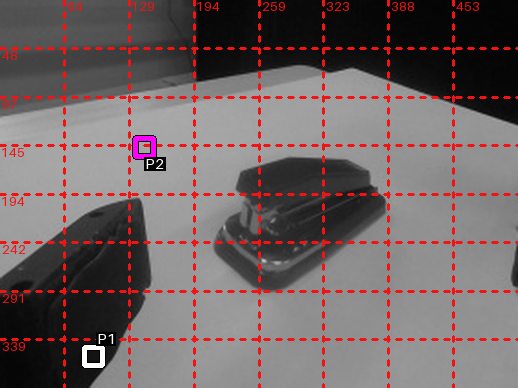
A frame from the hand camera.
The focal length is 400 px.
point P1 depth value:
0.07 meters.
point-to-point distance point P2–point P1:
0.29 meters.
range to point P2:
0.35 meters.
